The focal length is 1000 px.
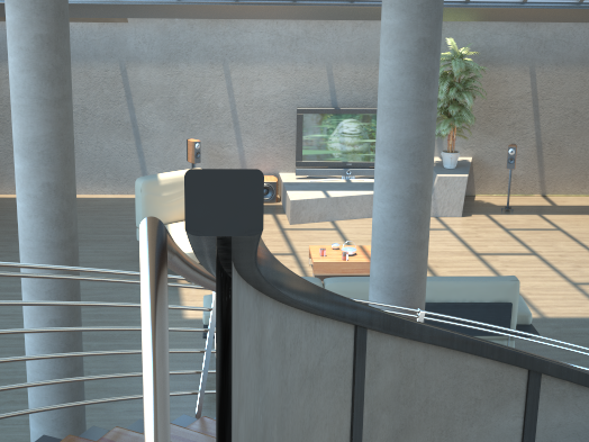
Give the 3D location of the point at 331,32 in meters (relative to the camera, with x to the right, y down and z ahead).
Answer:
(0.53, -2.75, 14.51)

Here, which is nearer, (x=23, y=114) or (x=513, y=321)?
(x=23, y=114)

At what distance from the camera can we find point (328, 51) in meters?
14.6

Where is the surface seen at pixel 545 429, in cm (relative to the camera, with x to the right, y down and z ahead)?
(136, 112, 544)

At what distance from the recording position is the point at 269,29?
14.4 metres

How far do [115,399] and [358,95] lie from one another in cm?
1068

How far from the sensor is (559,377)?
5327mm

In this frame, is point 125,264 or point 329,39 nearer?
point 125,264

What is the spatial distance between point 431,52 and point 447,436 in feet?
8.25

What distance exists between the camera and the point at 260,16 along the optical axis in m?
13.5

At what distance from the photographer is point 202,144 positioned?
14862mm

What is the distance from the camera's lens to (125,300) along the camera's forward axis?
35.4 feet

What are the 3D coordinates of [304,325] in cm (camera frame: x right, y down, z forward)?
(3, 32, 304)

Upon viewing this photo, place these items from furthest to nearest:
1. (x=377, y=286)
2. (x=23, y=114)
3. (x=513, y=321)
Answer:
1. (x=513, y=321)
2. (x=377, y=286)
3. (x=23, y=114)

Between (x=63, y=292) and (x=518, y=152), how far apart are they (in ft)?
33.3

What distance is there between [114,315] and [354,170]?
5.42 metres

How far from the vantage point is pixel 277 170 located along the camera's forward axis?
15.0m

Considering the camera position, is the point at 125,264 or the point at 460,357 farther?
the point at 125,264

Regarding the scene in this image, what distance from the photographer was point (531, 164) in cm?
1529

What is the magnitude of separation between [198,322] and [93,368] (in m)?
1.45

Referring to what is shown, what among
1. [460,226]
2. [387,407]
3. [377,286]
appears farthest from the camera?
[460,226]

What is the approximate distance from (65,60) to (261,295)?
4117 mm

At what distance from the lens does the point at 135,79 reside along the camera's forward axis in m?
14.5
